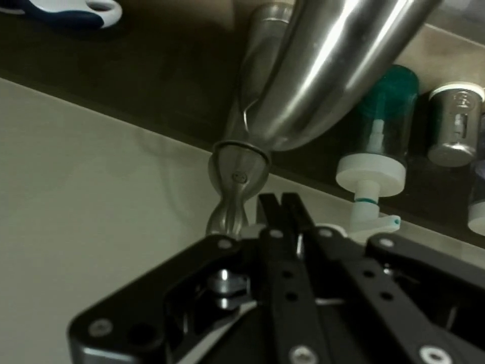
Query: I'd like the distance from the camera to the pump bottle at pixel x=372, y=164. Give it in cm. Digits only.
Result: 32.6
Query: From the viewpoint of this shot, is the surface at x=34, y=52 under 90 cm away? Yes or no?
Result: yes
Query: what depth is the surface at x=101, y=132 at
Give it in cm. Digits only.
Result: 39.0
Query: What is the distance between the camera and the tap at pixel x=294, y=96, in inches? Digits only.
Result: 5.5
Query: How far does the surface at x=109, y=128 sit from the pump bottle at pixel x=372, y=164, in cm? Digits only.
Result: 26.7
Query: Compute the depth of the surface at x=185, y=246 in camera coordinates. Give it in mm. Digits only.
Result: 389
